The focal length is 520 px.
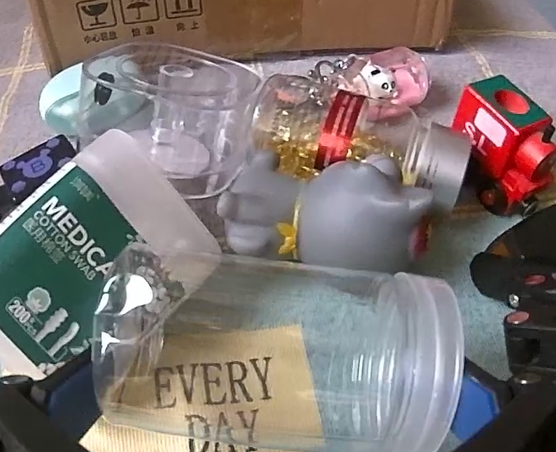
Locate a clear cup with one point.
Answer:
(181, 120)

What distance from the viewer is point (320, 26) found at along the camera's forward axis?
291 mm

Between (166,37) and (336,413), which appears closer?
(336,413)

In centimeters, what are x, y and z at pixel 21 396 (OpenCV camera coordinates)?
(-4.8, 3.2, 8.6)

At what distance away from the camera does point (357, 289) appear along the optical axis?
12.5cm

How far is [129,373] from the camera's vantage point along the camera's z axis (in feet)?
0.363

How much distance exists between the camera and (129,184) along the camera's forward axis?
16.7 centimetres

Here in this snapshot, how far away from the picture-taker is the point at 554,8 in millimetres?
595

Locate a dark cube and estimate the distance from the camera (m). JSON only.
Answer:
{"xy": [34, 169], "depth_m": 0.210}

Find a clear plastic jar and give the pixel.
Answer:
(279, 358)

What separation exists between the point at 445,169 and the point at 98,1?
0.199 meters

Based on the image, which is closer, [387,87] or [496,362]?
[496,362]

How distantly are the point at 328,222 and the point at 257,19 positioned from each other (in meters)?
0.157

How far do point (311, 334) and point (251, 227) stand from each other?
0.246ft

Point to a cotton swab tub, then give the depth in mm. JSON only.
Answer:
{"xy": [69, 260], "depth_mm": 154}

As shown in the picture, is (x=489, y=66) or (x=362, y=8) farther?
(x=489, y=66)

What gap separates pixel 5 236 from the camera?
14.7 centimetres

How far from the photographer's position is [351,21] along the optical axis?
29.0 cm

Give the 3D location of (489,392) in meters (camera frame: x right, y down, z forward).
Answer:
(0.047, 0.037, 0.106)

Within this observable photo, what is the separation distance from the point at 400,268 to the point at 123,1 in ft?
0.660

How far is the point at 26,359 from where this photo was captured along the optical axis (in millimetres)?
148

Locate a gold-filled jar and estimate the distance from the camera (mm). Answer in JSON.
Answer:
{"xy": [349, 141], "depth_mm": 208}

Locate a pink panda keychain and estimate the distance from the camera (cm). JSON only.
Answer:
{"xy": [384, 82], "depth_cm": 26.1}
